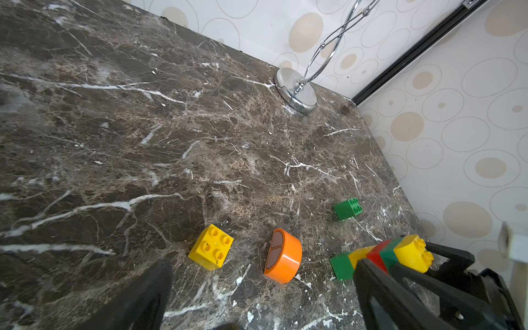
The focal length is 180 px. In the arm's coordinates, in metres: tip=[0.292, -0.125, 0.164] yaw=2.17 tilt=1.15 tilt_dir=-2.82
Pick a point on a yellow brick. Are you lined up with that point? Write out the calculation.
Yellow brick: at (211, 246)
Where the gripper would land if lowered vertically: (189, 287)
Offset right in the image ~ 0.007 m
Offset up in the image ~ 0.033 m
Image right, in the arm's axes = (cos(yaw), sin(yaw)) = (cos(2.17), sin(2.17)) = (-0.564, 0.826)
Image up, in the arm's axes = (-sin(yaw), cos(yaw)) = (-0.826, -0.564)
Move = offset right * image right + offset up * image up = 0.007 * (-0.564, 0.826) + 0.033 * (-0.826, -0.564) = (-0.031, -0.013) m
New position = tip + move = (0.292, -0.125) + (-0.031, -0.013) = (0.261, -0.138) m
Length of the move = sqrt((-0.031)**2 + (-0.013)**2) = 0.034 m
Lined up (within 0.02 m)? 0.034 >= 0.02, so no
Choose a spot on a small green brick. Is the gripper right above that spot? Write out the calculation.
Small green brick: at (340, 261)
Where the gripper would land if lowered vertically: (189, 287)
Offset right in the image ~ 0.231 m
Offset up in the image ~ 0.039 m
Image right, in the arm's axes = (cos(yaw), sin(yaw)) = (cos(2.17), sin(2.17)) = (-0.564, 0.826)
Image up, in the arm's axes = (-sin(yaw), cos(yaw)) = (-0.826, -0.564)
Move = offset right * image right + offset up * image up = 0.231 * (-0.564, 0.826) + 0.039 * (-0.826, -0.564) = (-0.162, 0.169) m
New position = tip + move = (0.292, -0.125) + (-0.162, 0.169) = (0.130, 0.044) m
Length of the move = sqrt((-0.162)**2 + 0.169**2) = 0.234 m
Lined up (within 0.02 m)? 0.234 >= 0.02, so no
